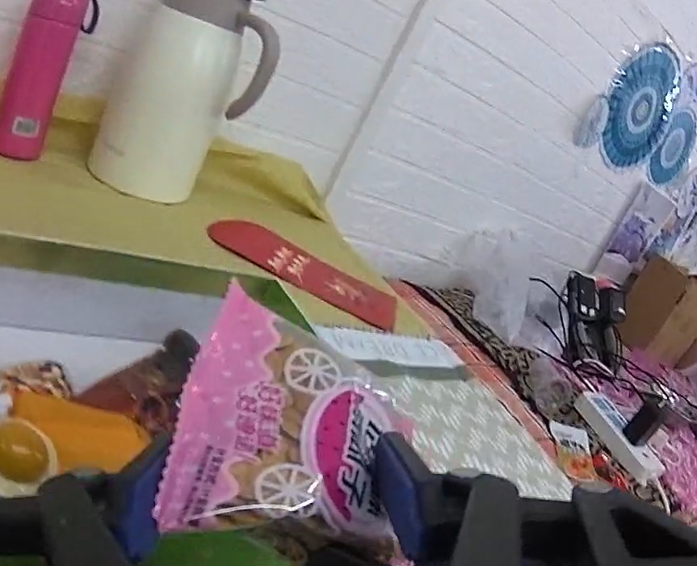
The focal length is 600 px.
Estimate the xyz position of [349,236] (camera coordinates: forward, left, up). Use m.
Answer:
(0.994, -0.002, 0.076)

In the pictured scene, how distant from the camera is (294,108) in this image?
81.2 cm

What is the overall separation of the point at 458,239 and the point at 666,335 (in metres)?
0.76

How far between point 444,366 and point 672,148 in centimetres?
113.9

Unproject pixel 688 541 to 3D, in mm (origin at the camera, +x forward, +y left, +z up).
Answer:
(73, -51, -37)

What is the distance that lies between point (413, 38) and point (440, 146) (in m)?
0.21

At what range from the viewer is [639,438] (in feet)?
2.79

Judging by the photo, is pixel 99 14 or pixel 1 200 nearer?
pixel 1 200

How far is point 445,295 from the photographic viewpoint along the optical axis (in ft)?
3.62

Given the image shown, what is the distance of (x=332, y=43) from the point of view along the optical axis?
0.78 meters

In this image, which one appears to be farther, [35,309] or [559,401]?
[559,401]

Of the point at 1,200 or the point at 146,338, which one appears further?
the point at 1,200

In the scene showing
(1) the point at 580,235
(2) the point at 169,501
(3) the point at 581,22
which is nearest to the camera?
(2) the point at 169,501

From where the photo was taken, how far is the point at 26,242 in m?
0.32

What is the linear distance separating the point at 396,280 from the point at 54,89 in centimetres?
66.2

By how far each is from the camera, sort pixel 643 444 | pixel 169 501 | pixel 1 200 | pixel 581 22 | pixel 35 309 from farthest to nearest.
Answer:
pixel 581 22 > pixel 643 444 > pixel 1 200 > pixel 35 309 > pixel 169 501

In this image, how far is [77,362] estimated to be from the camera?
35.1 cm

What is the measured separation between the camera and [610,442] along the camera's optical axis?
853mm

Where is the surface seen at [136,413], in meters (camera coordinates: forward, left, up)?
(0.299, 0.111, -0.069)

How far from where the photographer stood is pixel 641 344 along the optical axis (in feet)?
4.77

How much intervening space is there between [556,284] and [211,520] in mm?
1171

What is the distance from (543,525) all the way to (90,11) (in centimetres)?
68.3

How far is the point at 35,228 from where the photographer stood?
1.558ft
